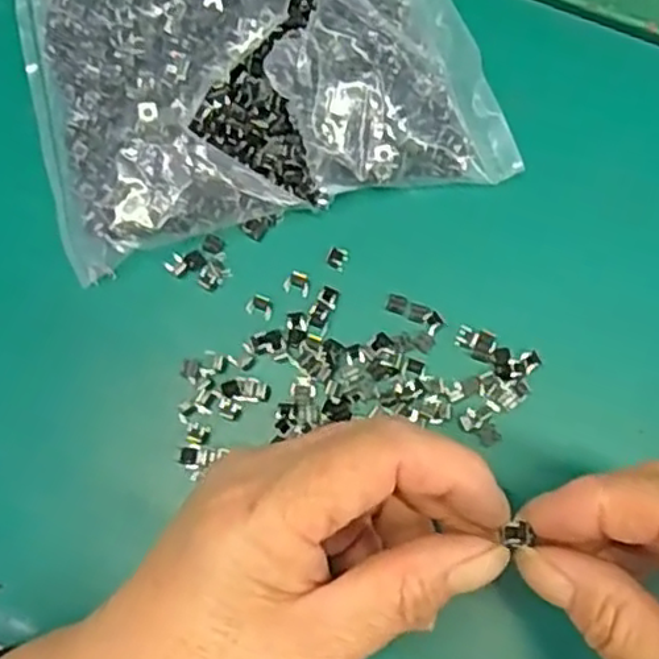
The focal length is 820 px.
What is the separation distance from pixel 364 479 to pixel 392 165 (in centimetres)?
14.3

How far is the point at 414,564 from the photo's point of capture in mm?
208

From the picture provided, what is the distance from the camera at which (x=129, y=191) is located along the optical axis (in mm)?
297

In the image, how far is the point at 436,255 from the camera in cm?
30.3

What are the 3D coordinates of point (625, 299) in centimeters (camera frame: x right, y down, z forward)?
(11.2, -1.1, 30.3)

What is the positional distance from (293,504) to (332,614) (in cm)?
3.1

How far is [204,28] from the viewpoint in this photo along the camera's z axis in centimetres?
30.6

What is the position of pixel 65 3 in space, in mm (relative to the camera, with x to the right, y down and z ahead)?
(-102, -127, 323)

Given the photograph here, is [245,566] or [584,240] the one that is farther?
[584,240]

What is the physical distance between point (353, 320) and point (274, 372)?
0.112ft

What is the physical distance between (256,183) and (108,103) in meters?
0.065

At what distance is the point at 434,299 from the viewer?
30.1 centimetres

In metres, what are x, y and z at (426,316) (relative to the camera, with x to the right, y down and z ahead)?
(0.035, -0.005, 0.295)

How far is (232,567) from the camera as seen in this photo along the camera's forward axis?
0.633ft

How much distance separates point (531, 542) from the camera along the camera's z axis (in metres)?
0.212

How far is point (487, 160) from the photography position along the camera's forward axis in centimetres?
30.4

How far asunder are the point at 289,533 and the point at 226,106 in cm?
17.6

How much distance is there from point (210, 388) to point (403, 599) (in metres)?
0.118

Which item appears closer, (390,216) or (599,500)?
(599,500)

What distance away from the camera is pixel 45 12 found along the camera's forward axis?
32.5cm

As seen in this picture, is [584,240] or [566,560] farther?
[584,240]
